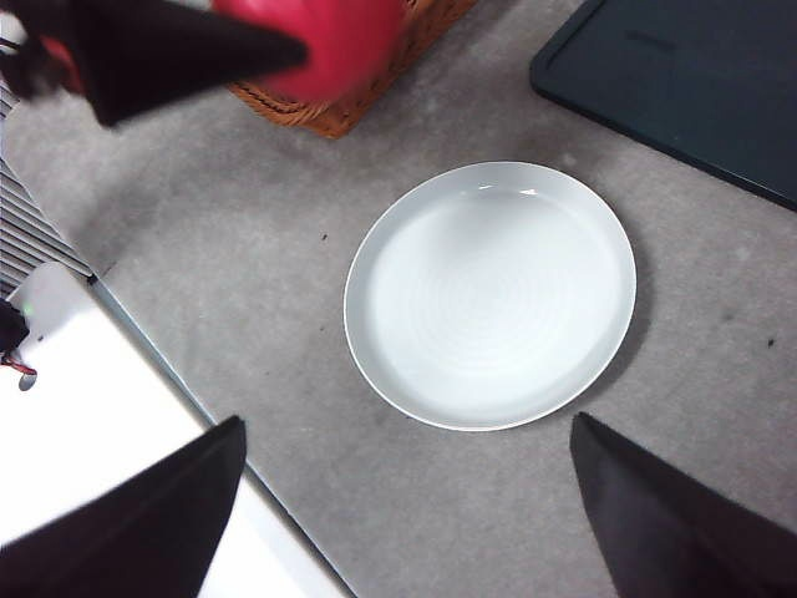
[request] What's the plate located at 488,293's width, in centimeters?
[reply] 18.5 cm
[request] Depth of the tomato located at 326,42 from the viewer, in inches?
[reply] 9.1 in
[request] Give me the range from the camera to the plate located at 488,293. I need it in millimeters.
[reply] 366 mm
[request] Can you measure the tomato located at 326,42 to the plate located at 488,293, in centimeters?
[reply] 18.9 cm
